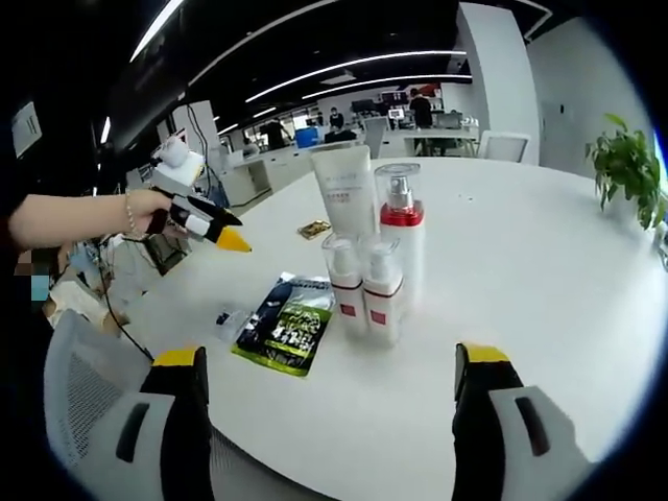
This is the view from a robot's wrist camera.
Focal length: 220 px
<question>Please tell me the depth of the black-and-green foil sachet at (279, 323) as seen from the camera. Give it in centimeters. Just the number.</question>
<answer>27.4</answer>
<question>camera to the spot at (511, 187) distance pls
Give it in centimeters. Just the number.</question>
<answer>49.3</answer>
<question>From where the camera sits, does the spot at (157, 272) lie nearer than the spot at (376, 307)?</question>
<answer>No.</answer>
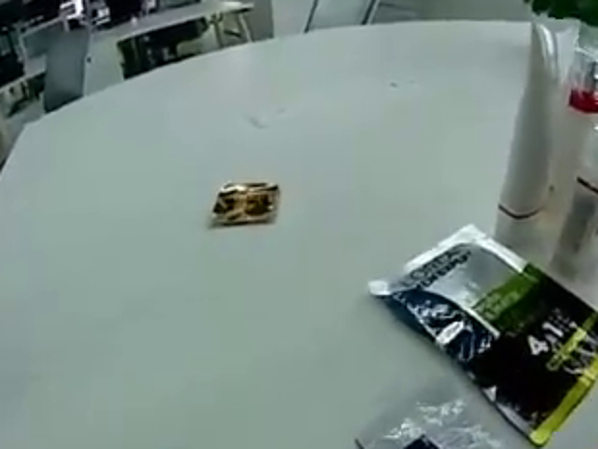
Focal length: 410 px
<question>Please tell me the depth of the spot at (539, 270) as seen from the camera. Give it in centimeters. Just the number.</question>
<answer>27.5</answer>
<question>camera to the flat black-and-green foil pouch at (502, 328) distance pls
Give it in centimeters. Just the number.</question>
<answer>23.8</answer>
<question>From where the camera sits, does the big round white table at (197, 340) lie nearer than the green potted plant at (597, 2)?</question>
<answer>Yes.</answer>
